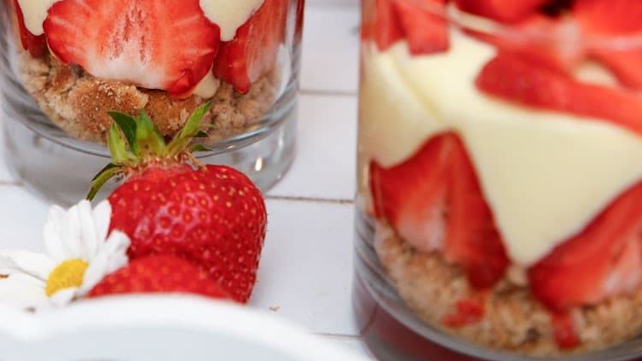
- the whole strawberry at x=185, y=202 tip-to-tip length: 4.5 cm.
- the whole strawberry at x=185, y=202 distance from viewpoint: 39.6 cm.
